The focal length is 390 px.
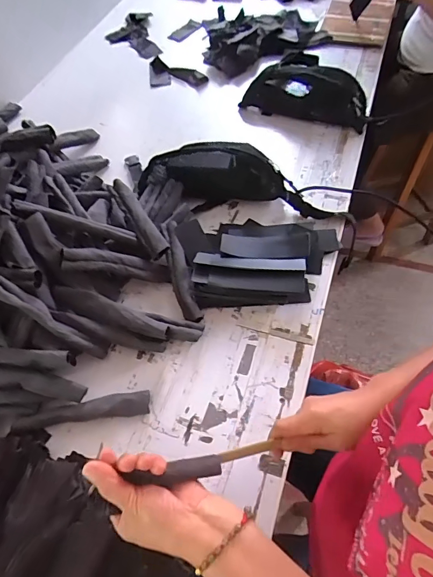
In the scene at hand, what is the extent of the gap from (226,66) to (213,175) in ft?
1.423

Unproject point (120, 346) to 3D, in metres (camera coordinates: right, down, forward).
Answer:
(-0.150, 0.091, 0.617)

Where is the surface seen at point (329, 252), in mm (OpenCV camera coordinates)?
(203, -64, 701)

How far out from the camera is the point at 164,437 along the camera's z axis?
1.787 ft

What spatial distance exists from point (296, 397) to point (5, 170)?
1.735 ft

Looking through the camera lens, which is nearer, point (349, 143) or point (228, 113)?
point (349, 143)

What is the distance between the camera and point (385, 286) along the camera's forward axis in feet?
5.216

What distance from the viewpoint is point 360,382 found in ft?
3.898

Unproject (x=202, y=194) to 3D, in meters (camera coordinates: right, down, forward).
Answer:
(-0.027, -0.185, 0.781)

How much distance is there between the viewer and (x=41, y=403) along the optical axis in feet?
1.833

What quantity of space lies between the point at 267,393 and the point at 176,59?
1000 millimetres

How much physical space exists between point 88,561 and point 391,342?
1.326 m

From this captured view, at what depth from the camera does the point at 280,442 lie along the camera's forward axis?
442 millimetres

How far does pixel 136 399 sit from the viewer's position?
0.554m

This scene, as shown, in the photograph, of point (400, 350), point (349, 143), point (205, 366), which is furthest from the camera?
point (400, 350)

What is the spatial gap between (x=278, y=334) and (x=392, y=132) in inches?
35.66

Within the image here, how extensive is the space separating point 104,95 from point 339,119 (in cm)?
73.6

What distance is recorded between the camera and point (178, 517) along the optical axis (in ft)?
1.168

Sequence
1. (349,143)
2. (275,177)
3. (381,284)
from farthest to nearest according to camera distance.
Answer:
(381,284) > (349,143) > (275,177)

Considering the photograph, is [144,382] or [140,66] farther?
[140,66]

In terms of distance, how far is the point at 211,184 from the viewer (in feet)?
2.525

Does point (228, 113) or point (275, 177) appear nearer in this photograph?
point (275, 177)

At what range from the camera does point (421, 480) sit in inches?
10.78
